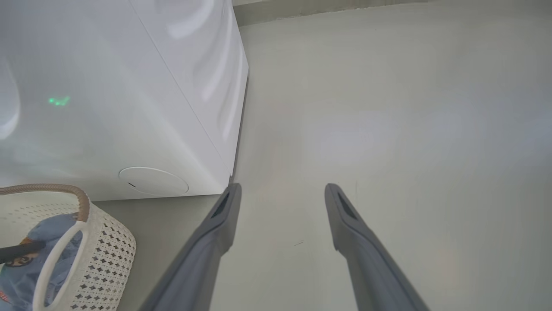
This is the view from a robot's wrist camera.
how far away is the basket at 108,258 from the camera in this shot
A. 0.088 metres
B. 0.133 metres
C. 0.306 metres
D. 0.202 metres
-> C.
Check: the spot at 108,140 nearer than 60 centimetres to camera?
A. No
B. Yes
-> B.
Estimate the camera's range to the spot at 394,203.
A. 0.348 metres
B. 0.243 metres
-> A.
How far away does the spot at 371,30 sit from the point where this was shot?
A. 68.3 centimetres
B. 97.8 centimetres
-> A.
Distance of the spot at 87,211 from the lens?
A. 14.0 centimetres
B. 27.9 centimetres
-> B.
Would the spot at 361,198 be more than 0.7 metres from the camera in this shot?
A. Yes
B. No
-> B.
